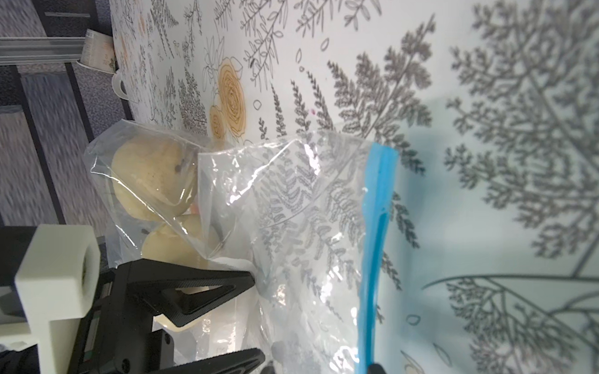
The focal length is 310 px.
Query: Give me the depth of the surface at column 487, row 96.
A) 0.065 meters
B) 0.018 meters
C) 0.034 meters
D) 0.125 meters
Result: A
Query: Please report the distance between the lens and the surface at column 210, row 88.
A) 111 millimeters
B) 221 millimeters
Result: B
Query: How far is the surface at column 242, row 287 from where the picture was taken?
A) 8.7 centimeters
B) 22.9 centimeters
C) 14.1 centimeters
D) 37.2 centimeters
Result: B
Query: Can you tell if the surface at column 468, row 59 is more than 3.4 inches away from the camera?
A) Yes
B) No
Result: B
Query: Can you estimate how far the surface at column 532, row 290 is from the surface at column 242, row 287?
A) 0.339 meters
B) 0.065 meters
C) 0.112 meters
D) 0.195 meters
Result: D
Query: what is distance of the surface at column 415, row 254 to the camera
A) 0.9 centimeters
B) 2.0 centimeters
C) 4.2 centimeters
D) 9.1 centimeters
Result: D
